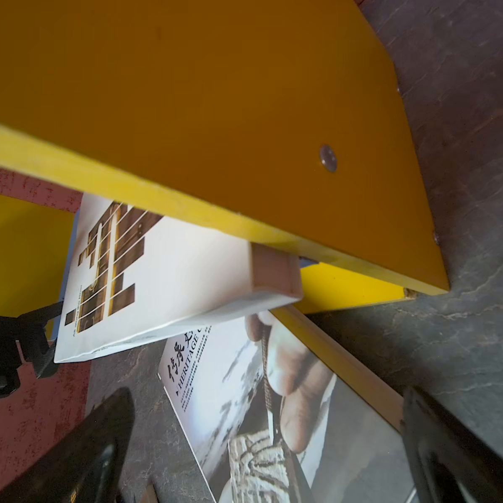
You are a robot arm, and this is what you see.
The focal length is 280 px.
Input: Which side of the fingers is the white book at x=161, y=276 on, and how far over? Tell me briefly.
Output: Around 4.6 cm left.
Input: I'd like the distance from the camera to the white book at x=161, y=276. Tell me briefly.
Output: Roughly 12.5 cm.
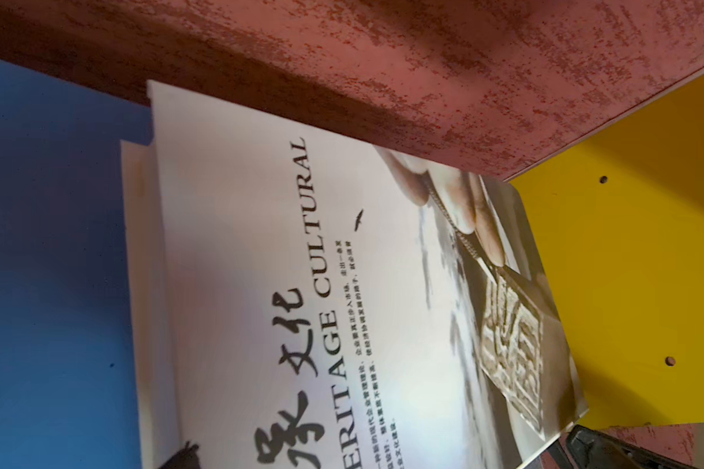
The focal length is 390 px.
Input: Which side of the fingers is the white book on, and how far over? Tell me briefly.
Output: Around 1.6 cm left.
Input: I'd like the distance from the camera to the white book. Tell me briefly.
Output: Roughly 14.4 cm.
